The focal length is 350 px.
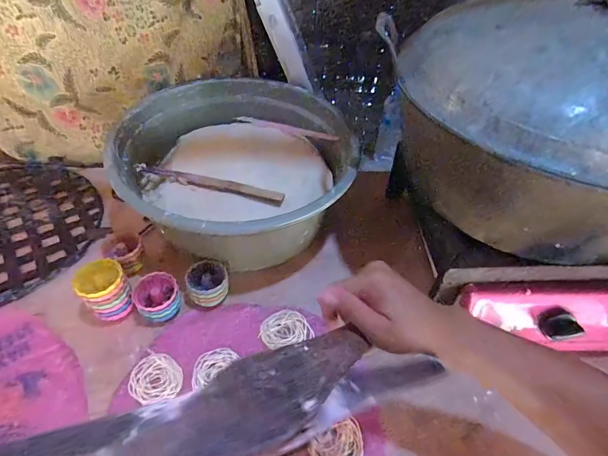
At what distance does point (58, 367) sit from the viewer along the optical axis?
48.8 centimetres

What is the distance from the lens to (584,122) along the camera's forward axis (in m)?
0.323

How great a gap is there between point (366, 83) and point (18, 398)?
35.47 inches

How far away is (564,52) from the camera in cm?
36.6

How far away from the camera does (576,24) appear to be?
401 millimetres

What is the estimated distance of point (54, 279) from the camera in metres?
0.568

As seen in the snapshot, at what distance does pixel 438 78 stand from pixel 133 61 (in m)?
0.584

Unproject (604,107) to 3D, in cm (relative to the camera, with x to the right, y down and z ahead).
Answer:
(27.2, -10.9, 32.0)

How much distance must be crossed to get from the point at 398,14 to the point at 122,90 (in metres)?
0.607

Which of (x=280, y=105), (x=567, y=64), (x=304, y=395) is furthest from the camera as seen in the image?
(x=280, y=105)

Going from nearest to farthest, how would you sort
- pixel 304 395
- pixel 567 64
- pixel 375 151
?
1. pixel 304 395
2. pixel 567 64
3. pixel 375 151

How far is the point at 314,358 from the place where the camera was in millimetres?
256

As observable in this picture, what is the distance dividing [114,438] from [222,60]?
683mm

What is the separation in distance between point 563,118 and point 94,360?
632 millimetres

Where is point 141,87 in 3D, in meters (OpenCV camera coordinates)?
(-0.337, -0.291, 0.731)

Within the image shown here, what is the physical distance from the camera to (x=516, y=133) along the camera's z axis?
0.343m

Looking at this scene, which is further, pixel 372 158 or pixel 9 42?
pixel 372 158

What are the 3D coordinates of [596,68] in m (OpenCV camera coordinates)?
(0.280, -0.152, 0.337)

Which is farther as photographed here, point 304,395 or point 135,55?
point 135,55

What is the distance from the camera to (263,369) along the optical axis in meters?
0.236

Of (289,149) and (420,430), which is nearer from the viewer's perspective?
(420,430)

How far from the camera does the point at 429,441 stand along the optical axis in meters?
0.456

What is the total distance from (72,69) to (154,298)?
49.3 cm
